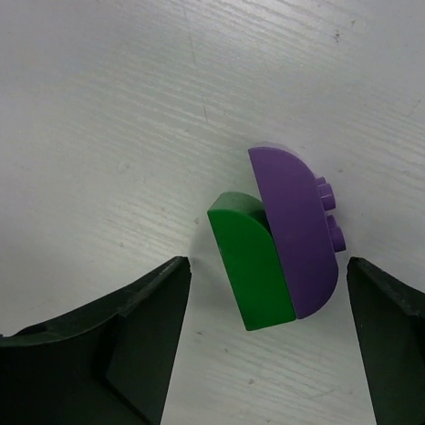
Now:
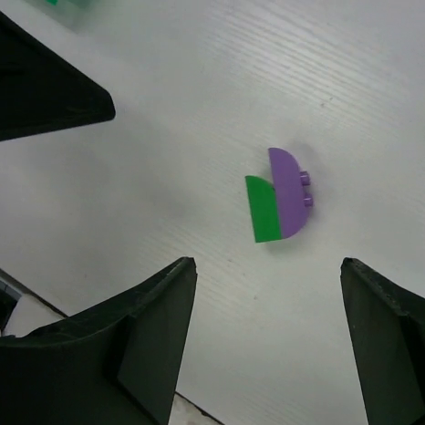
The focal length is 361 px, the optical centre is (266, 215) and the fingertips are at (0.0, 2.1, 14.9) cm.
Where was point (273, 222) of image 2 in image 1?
[275, 293]
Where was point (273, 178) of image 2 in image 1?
[262, 201]
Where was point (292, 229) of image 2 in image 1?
[314, 300]
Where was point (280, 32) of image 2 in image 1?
out of view
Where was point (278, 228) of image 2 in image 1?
[288, 301]
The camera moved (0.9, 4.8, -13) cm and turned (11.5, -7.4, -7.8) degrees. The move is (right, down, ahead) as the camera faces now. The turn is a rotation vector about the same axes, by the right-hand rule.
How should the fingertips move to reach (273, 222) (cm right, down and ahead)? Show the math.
Same point in image 1: (275, 293)
Lens distortion: small
With the camera's turn undone = (275, 293) rotated by (-11.5, 7.4, 7.8) degrees = (308, 378)
Shift in y = 378 - 222 = 156 px
Pixels from centre = 378 - 215 = 163 px
Depth = (focal length × move down - pixels from centre × move ahead) / shift = (361 × 4.8 - 163 × (-13)) / 156 = (1732.8 - (-2119)) / 156 = 3851.8 / 156 = 24.7 cm
Right of the camera = (x - centre x) × depth / focal length = (273 - 266) × 24.7 / 361 = 0.5 cm
Down from the camera = (y - centre y) × depth / focal length = (222 - 215) × 24.7 / 361 = 0.5 cm
From the fingertips = (right, down, depth) - fingertips = (0.5, 0.5, 24.7) - (0.0, 2.1, 14.9) = (0.5, -1.6, 9.8) cm
If I closed now, would that point be between the fingertips? no
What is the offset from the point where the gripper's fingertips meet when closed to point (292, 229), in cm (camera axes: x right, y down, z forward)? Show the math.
Same point in image 1: (314, 300)
Lens distortion: small
With the camera's turn undone = (314, 300) rotated by (-11.5, 7.4, 7.8) degrees = (349, 395)
Shift in y = 395 - 229 = 166 px
Pixels from centre = 395 - 215 = 180 px
Depth = (focal length × move down - pixels from centre × move ahead) / shift = (361 × 4.8 - 180 × (-13)) / 166 = (1732.8 - (-2340)) / 166 = 4072.8 / 166 = 24.5 cm
Right of the camera = (x - centre x) × depth / focal length = (292 - 266) × 24.5 / 361 = 1.8 cm
Down from the camera = (y - centre y) × depth / focal length = (229 - 215) × 24.5 / 361 = 1.0 cm
From the fingertips = (right, down, depth) - fingertips = (1.8, 1.0, 24.5) - (0.0, 2.1, 14.9) = (1.8, -1.1, 9.6) cm
If I closed now, would that point be between the fingertips? no
